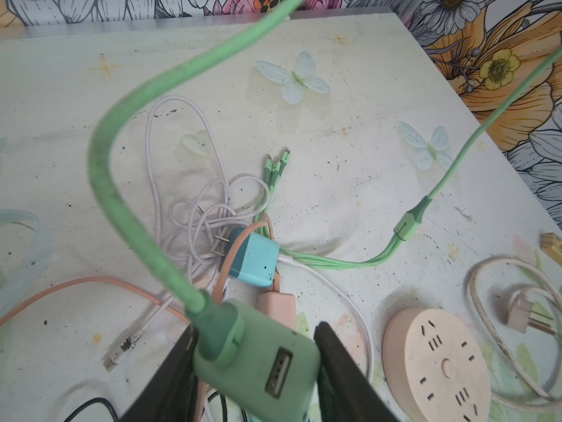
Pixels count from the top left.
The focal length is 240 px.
**I'd like the distance from the camera to the surface at (x=240, y=96).
1) 1.082 m 2) 0.308 m 3) 2.028 m 4) 0.577 m**
2) 0.308 m

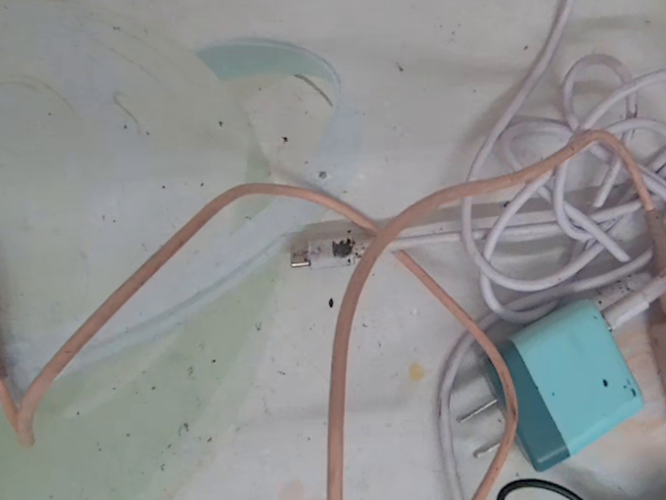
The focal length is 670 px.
**I'd like the distance from the camera to the surface at (x=557, y=207).
1) 1.394 m 2) 0.248 m 3) 0.441 m 4) 0.784 m**
2) 0.248 m

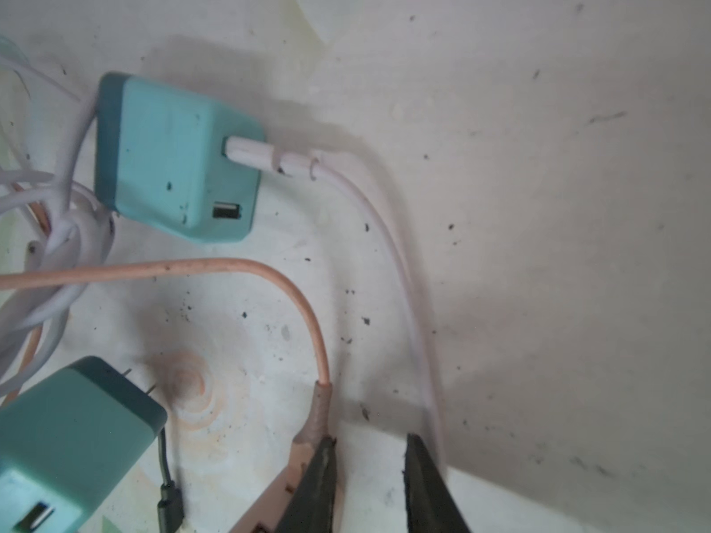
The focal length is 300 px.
**I'd like the distance from the camera to the surface at (x=709, y=112).
1) 0.064 m 2) 0.014 m 3) 0.030 m**
1) 0.064 m

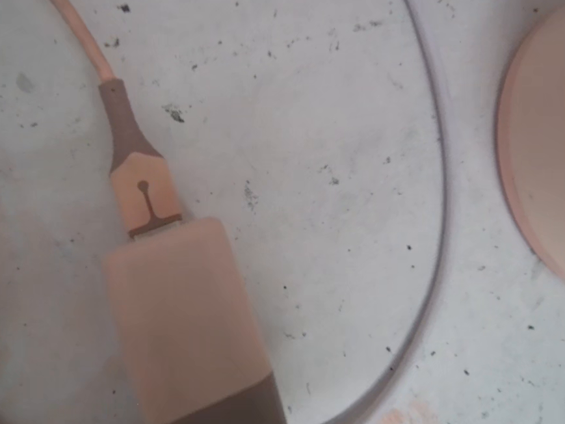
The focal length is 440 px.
**I'd like the distance from the camera to the surface at (x=184, y=298).
1) 0.376 m 2) 0.040 m 3) 0.084 m 4) 0.178 m**
3) 0.084 m

